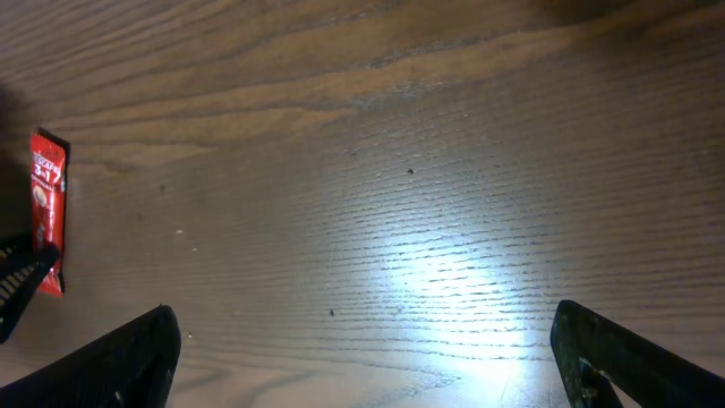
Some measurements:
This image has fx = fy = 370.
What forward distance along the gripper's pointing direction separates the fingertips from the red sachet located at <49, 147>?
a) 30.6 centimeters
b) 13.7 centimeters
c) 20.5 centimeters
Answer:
c)
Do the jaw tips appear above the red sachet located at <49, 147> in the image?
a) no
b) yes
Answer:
a)
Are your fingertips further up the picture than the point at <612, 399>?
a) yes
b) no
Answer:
a)
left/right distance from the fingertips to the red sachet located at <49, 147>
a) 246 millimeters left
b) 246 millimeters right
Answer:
a)
